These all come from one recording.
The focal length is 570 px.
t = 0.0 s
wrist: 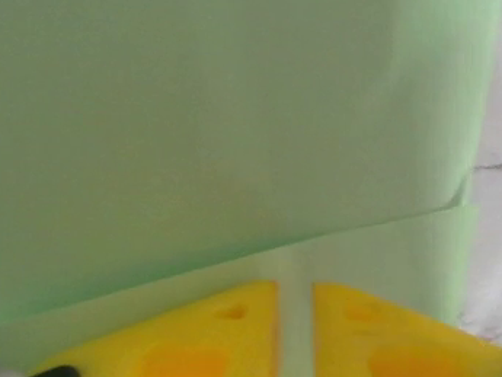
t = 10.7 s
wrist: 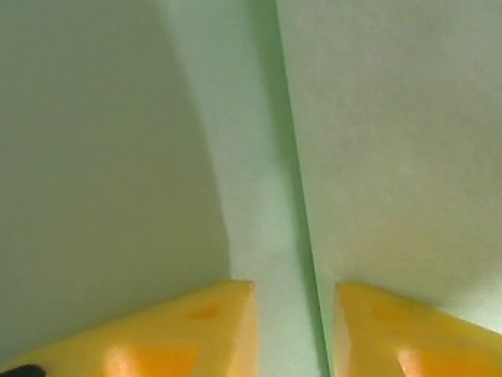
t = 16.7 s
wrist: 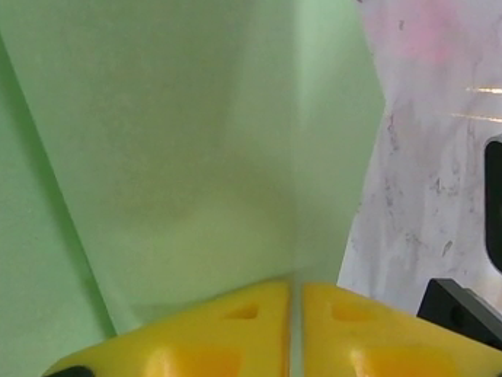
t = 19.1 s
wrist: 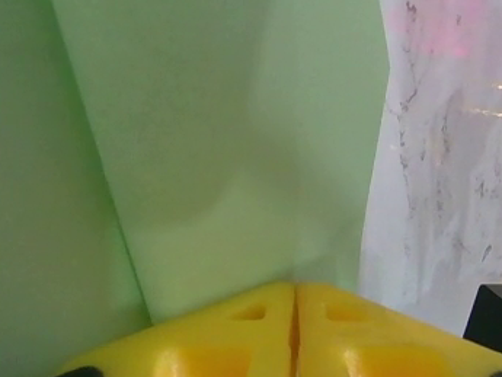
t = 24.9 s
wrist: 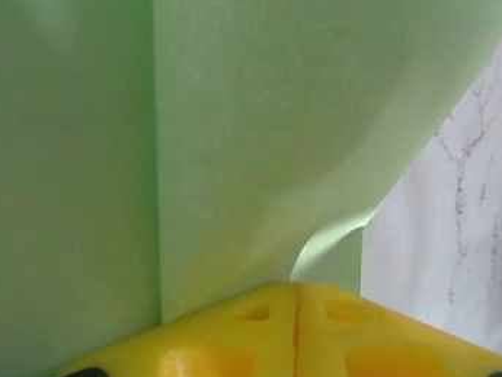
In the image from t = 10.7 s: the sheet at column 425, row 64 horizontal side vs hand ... right
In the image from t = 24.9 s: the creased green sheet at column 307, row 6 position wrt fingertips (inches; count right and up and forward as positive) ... (+0, +2, +1)
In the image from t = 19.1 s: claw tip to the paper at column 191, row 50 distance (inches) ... 2
